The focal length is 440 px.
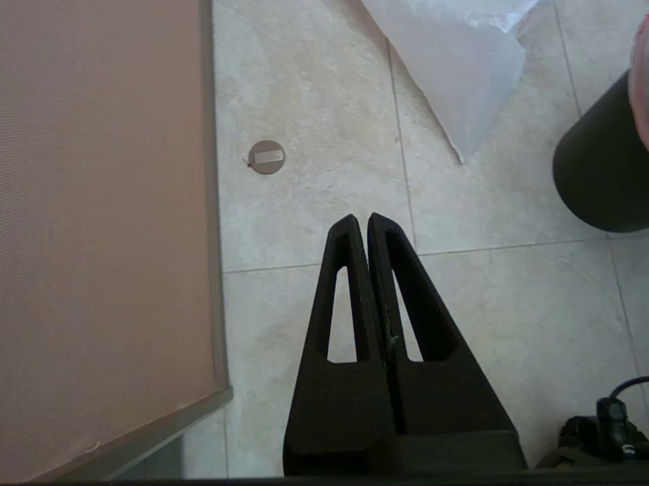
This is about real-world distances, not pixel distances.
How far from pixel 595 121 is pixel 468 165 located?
186 millimetres

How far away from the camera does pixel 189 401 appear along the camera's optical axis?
0.49 meters

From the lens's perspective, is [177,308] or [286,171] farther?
[286,171]

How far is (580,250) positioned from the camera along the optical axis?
0.68 metres

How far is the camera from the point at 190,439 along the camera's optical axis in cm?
61.0

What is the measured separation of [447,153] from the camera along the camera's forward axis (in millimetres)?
716

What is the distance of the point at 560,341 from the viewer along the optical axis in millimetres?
652

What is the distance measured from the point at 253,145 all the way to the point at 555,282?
52.0 cm

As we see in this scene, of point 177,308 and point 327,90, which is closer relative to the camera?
point 177,308

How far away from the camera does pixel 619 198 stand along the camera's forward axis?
60.5cm

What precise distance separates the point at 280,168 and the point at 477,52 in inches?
13.06

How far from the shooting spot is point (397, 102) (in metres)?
0.74

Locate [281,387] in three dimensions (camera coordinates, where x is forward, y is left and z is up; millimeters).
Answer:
(626, 62, -208)

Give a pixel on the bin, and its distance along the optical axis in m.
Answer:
(612, 182), 0.594 m

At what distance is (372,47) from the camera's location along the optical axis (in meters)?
0.76

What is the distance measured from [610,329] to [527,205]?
0.22m

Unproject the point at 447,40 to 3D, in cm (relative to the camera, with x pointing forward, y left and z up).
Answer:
(62.7, -17.5, 29.0)
